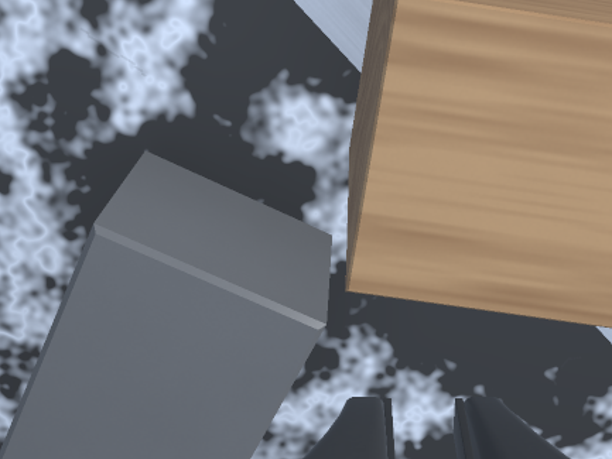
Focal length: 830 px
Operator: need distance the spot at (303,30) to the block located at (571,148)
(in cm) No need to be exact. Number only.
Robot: 10
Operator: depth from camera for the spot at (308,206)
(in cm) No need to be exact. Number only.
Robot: 24
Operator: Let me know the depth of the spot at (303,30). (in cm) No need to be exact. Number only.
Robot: 22
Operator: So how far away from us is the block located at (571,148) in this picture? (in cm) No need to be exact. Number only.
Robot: 14
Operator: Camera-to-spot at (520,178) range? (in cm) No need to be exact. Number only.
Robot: 14
